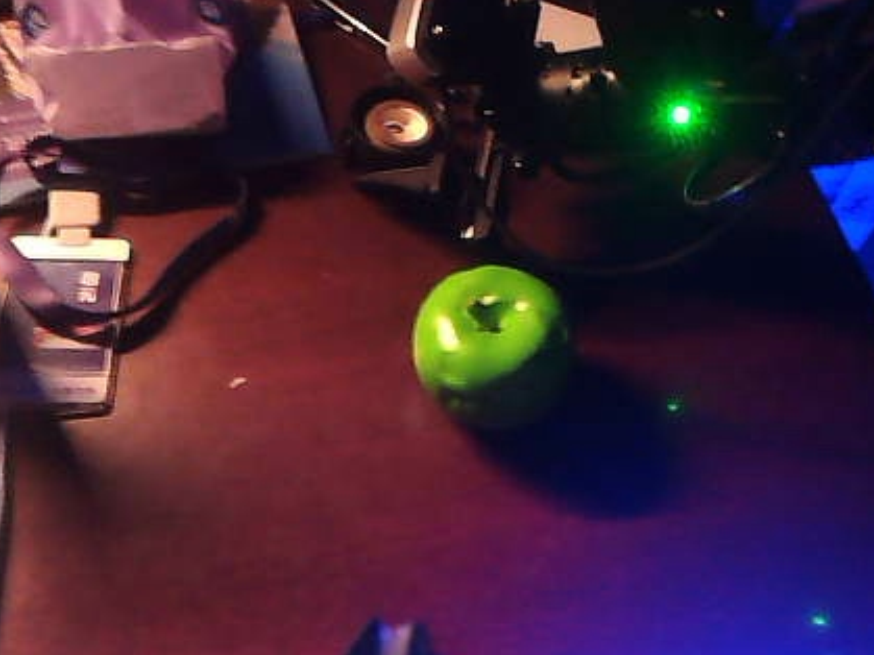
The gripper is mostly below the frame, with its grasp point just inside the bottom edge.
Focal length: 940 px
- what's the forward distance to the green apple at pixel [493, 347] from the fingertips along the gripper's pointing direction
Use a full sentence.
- Looking down the gripper's axis, the fingertips are behind the green apple at pixel [493, 347] by 0.305 m.
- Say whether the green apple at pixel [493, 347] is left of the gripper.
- No.
